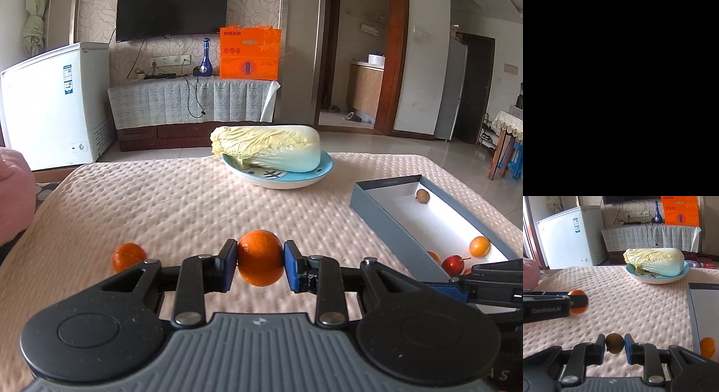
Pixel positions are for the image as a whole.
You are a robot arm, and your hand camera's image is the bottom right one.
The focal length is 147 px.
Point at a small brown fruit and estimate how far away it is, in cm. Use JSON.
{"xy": [614, 343], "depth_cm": 12.2}
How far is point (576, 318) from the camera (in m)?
0.330
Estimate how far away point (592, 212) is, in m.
1.695
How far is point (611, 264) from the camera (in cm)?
202.7
